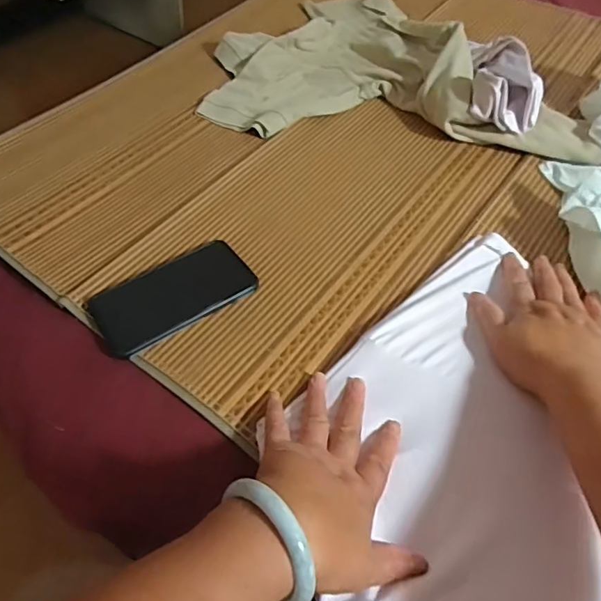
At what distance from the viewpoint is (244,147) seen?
0.656m

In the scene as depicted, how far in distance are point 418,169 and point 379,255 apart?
0.163 metres

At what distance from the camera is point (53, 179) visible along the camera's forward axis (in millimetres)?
588

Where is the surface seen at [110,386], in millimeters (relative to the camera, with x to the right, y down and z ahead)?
(-163, 72, 429)

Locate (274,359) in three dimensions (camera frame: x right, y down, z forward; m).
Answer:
(-0.027, 0.052, 0.483)

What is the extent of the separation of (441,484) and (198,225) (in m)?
0.340

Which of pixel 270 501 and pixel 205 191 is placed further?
pixel 205 191

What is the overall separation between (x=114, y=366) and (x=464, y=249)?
377mm

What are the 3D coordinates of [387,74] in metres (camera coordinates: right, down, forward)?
(0.124, -0.331, 0.741)

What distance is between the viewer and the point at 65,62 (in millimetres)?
1663

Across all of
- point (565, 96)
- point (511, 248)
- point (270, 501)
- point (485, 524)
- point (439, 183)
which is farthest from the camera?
point (565, 96)

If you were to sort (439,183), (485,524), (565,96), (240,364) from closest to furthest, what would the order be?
1. (485,524)
2. (240,364)
3. (439,183)
4. (565,96)

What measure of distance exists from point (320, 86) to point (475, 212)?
0.292m

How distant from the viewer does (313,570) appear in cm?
31.0

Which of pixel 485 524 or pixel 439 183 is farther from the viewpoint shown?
pixel 439 183

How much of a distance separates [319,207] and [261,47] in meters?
0.327

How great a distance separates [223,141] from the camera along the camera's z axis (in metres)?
0.663

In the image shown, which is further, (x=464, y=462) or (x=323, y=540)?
(x=464, y=462)

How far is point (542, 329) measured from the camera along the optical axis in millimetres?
490

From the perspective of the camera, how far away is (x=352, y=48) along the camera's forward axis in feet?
2.686

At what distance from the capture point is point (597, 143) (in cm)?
67.8

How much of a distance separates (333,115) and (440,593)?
21.84 inches

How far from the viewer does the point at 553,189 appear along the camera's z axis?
665mm
